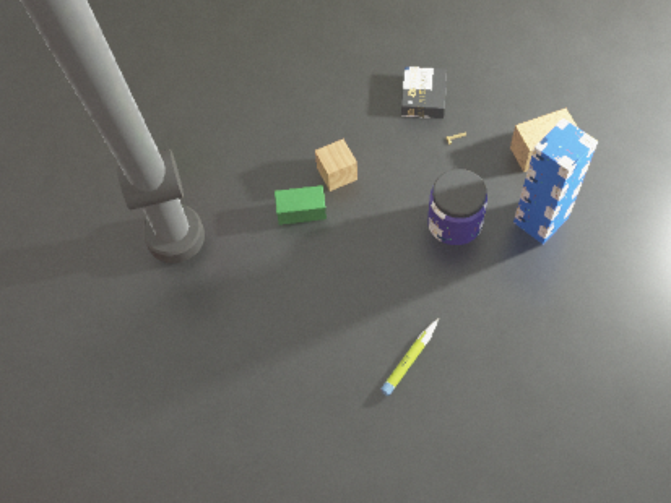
Query: depth from camera for the block at [301, 205]
I need it in meters. Tell me briefly.
Result: About 1.42m from the camera.
Query: depth from camera for the marker at [408, 359]
I need it in meters. Tell me briefly.
Result: About 1.31m from the camera.
Query: depth from camera for the box at [553, 180]
I need it in meters. Tell me briefly.
Result: About 1.26m from the camera.
Query: depth from camera for the spot at pixel [337, 145]
I need it in meters. Tell me briefly.
Result: About 1.45m from the camera.
